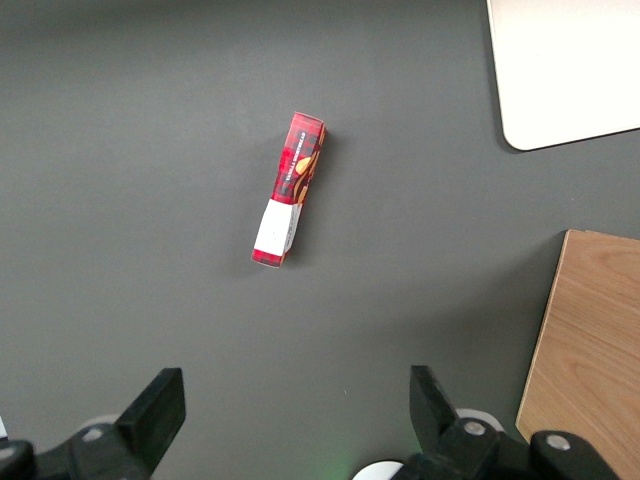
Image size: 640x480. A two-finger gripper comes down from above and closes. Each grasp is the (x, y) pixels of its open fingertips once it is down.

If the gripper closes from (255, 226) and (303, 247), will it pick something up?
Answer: No

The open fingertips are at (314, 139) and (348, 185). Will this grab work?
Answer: No

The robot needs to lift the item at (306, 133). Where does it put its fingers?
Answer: [[269, 185], [304, 196]]

